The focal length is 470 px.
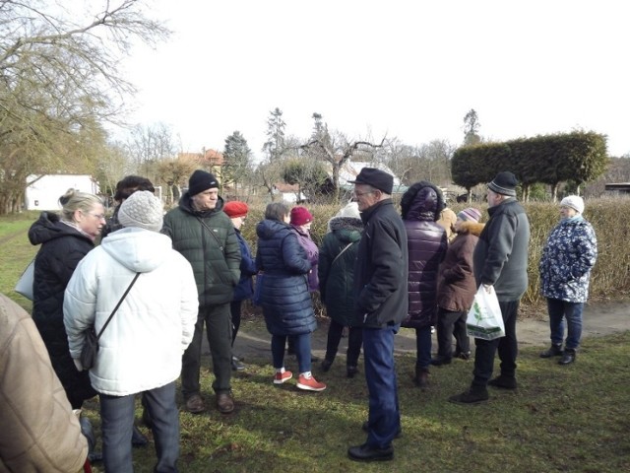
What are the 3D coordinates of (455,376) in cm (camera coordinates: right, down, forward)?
(143, 143, 477)

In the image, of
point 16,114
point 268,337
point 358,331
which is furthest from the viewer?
point 16,114

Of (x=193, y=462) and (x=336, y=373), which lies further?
(x=336, y=373)

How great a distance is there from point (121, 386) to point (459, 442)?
2.42 metres

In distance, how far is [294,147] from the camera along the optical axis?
14422mm

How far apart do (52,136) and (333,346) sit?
715 inches

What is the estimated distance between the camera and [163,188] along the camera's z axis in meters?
26.9

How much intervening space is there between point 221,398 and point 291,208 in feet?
6.44

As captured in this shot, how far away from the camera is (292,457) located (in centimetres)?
330

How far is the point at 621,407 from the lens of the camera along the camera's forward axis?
400cm

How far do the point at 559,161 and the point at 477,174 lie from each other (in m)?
4.51

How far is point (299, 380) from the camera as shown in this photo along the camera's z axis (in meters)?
4.43

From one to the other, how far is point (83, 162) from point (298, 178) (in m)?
12.4

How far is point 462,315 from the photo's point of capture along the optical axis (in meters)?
5.34

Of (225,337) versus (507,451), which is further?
(225,337)

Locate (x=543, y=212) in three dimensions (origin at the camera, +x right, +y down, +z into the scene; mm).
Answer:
(3825, -403, 7836)

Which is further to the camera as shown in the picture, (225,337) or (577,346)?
(577,346)

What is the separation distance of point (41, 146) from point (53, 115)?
140 cm

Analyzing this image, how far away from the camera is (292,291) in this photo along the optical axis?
14.3 ft

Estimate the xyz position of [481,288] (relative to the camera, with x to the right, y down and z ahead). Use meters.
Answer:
(1.46, 0.45, 4.09)

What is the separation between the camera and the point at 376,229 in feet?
10.4

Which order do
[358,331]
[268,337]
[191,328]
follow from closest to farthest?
1. [191,328]
2. [358,331]
3. [268,337]

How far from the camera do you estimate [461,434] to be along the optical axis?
3607mm
